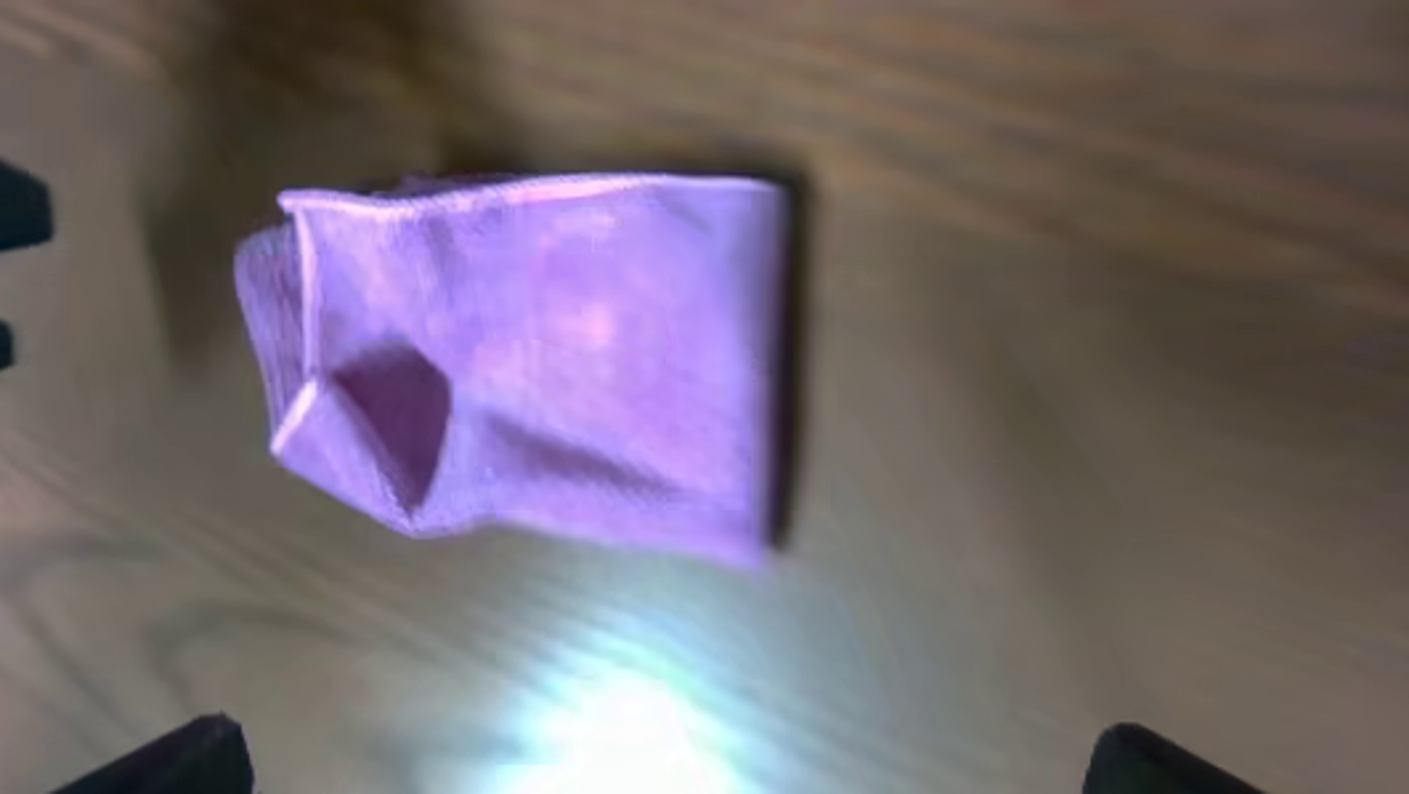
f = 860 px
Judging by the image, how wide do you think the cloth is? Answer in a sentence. To fit around the cloth, the fingers should spread 4.0 in.
